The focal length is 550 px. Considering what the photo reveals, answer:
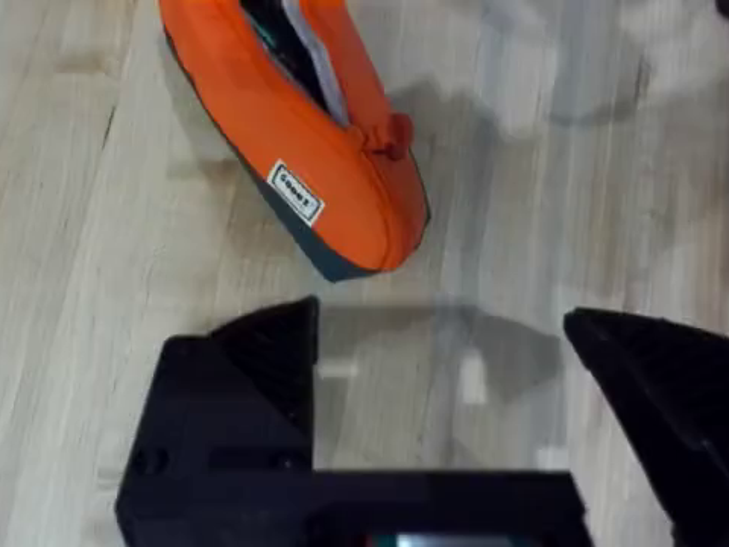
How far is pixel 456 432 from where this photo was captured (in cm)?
33.0

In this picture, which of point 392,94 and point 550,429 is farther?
point 392,94

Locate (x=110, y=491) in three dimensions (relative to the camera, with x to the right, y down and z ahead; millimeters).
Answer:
(-149, 128, 312)

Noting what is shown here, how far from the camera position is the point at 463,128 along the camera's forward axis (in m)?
0.365

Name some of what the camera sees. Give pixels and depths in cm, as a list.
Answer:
- bag [310,137]: 27.3 cm

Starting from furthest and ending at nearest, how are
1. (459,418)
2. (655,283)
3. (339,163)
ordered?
1. (655,283)
2. (459,418)
3. (339,163)

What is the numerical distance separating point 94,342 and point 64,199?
9.5cm

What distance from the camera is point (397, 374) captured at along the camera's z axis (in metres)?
0.334

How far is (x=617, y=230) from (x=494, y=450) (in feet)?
0.511

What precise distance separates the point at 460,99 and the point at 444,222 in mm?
84

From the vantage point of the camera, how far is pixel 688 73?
14.97 inches

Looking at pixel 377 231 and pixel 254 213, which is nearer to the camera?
pixel 377 231

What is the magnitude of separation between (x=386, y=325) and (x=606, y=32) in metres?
0.244

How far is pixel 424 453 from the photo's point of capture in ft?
1.072

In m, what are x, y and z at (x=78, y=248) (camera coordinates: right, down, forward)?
(-0.181, -0.016, 0.336)

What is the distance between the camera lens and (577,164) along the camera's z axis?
364 mm

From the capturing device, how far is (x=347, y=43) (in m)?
0.285

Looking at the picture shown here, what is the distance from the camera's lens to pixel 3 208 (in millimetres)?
338
